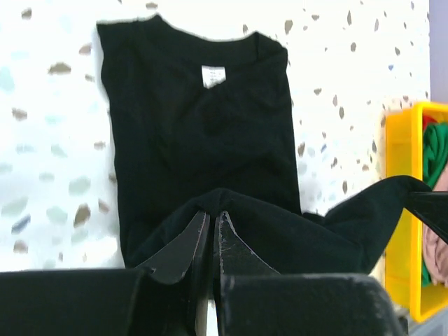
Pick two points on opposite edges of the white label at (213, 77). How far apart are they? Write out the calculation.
Actual span ≈ 2.1 cm
Edge pixels: (213, 67), (213, 85)
Span in pixels = 85 - 67 = 18 px
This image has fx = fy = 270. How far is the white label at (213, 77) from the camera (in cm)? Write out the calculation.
Depth = focal length * actual span / span in pixels = 270 * 2.1 / 18 = 31.5 cm
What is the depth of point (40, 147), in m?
0.235
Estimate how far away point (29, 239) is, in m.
0.234
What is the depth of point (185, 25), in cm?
29.7
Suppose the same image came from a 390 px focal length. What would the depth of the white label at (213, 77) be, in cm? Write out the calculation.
Depth = focal length * actual span / span in pixels = 390 * 2.1 / 18 = 45.5 cm
